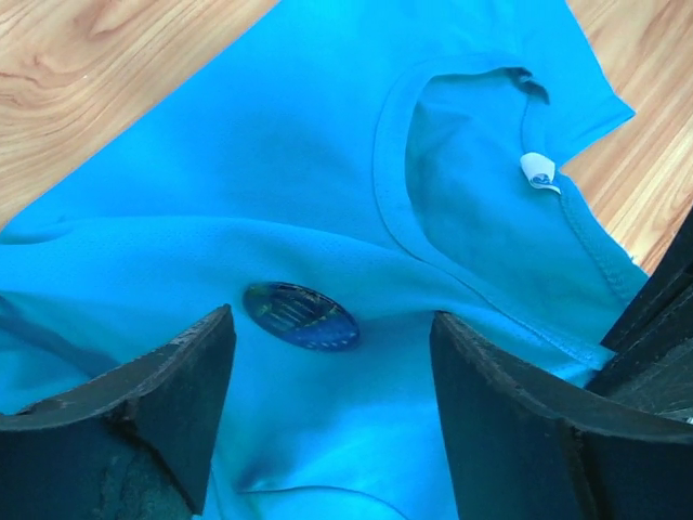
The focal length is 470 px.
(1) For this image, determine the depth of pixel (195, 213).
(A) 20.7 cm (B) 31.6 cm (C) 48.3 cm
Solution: (A) 20.7 cm
